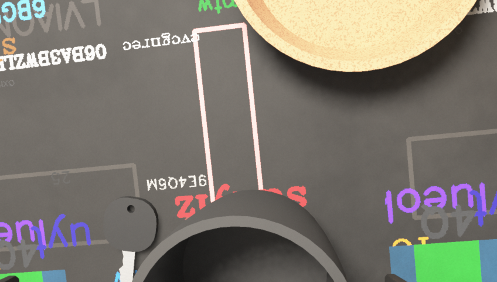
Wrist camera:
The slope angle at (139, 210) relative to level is 0°.
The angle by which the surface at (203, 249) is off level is 0°.
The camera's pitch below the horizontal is 83°.
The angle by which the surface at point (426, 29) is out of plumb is 19°.
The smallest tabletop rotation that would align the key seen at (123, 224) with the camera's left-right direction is 84°.
